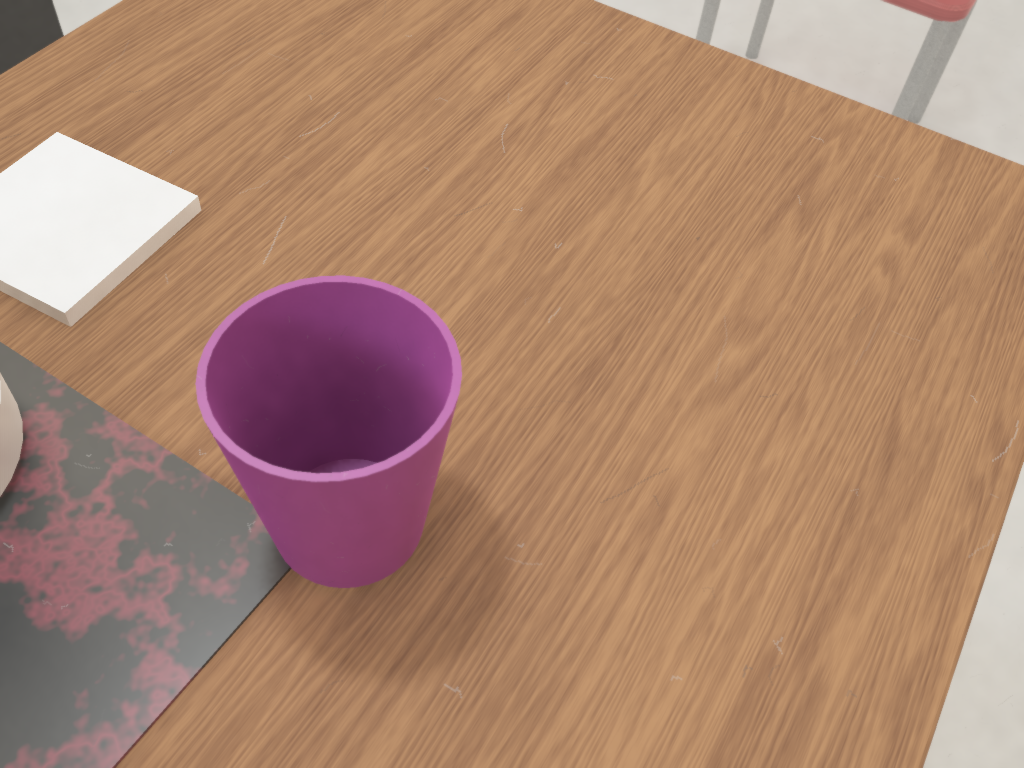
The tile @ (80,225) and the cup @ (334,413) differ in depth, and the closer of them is the cup.
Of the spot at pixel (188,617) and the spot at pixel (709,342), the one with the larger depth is the spot at pixel (709,342).
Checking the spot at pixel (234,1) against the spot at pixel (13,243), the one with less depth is the spot at pixel (13,243).
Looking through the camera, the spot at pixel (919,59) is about 164.8 centimetres away.
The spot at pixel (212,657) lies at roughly 36.8 centimetres from the camera.
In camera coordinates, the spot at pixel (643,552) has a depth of 40.7 centimetres.
